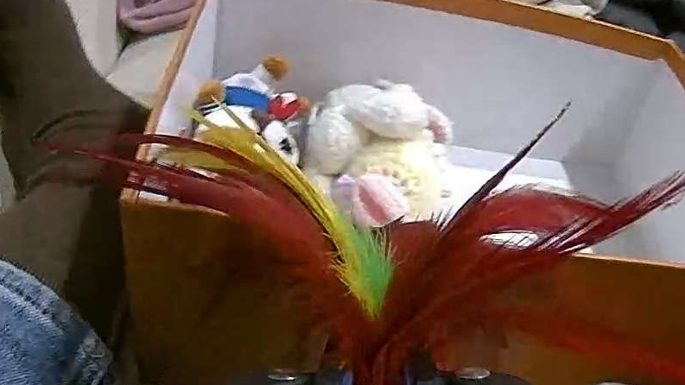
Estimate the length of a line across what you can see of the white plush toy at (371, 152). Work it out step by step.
Physical size ≈ 7.2 cm
Edges: (307, 148), (444, 157)
Size in pixels = √((444 - 307)² + (157 - 148)²) = 137 px
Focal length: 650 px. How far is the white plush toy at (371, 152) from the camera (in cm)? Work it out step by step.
Distance from the camera = focal length · physical size / size in pixels = 650 · 7.2 / 137 = 34.2 cm
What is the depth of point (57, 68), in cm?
31.1
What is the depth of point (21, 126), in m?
0.313
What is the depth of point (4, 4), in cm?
29.5
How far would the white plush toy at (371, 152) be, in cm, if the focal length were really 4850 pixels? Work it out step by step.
Distance from the camera = focal length · physical size / size in pixels = 4850 · 7.2 / 137 = 254.9 cm
